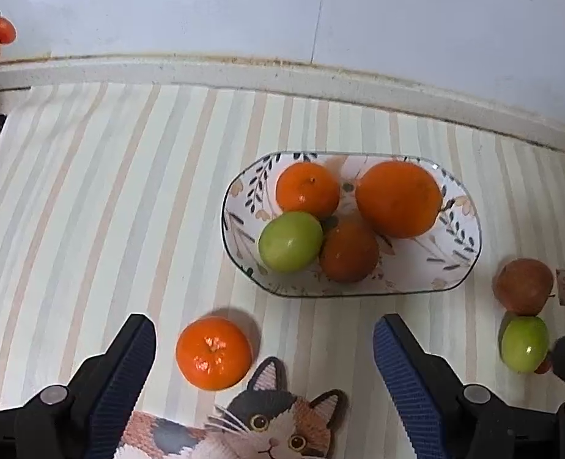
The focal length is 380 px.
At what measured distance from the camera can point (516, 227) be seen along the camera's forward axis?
1.352ft

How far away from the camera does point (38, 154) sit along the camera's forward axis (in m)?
0.403

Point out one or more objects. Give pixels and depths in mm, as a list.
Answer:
- green fruit [523, 343]: 308 mm
- loose orange [214, 351]: 284 mm
- oval patterned plate [458, 255]: 372 mm
- brown-red fruit [523, 285]: 327 mm

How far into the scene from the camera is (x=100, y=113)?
436 millimetres

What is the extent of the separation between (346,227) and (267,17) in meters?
0.252

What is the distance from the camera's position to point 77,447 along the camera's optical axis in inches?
2.38

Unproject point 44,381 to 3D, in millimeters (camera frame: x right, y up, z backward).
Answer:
(-234, -154, -296)

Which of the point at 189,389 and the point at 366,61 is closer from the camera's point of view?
the point at 189,389

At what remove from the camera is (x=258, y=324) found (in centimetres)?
34.4

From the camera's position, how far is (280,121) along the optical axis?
0.448 m

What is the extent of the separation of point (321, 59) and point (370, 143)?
12.0cm

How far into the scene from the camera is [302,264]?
0.324 meters

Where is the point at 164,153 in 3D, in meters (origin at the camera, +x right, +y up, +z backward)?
(-0.137, 0.089, -0.417)

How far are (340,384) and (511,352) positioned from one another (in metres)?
0.180

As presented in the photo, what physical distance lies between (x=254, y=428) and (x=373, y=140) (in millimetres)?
351

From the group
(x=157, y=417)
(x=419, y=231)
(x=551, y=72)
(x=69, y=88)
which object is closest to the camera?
(x=157, y=417)

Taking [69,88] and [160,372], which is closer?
[160,372]

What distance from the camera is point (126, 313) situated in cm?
33.6
